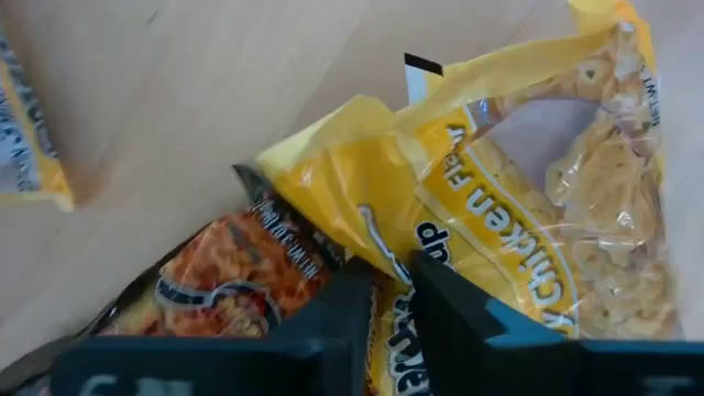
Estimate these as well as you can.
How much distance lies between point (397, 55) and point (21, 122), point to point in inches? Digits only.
4.5
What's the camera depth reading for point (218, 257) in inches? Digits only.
4.3
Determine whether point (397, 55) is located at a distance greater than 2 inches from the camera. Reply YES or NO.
YES
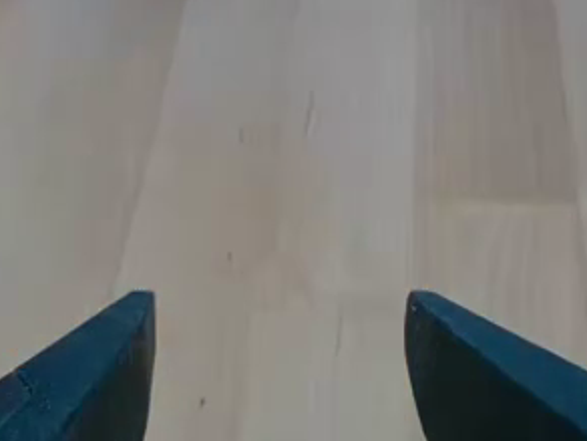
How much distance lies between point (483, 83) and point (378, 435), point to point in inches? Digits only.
4.9
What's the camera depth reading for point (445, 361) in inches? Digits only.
3.7
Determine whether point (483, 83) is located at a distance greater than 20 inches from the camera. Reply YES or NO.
NO
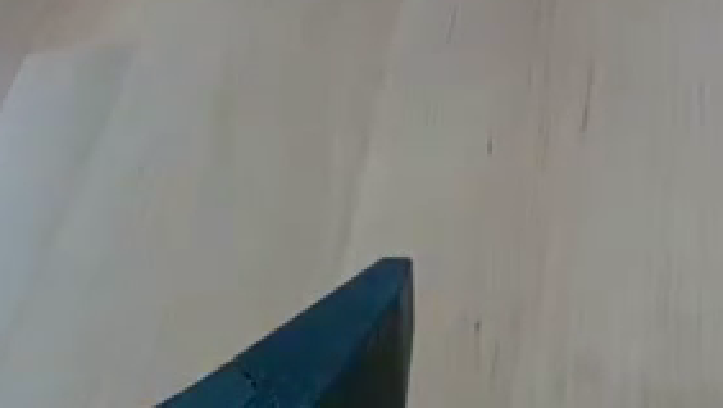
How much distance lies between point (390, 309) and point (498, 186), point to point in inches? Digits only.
4.5
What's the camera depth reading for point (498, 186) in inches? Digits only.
7.9
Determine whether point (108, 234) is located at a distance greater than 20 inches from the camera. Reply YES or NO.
NO
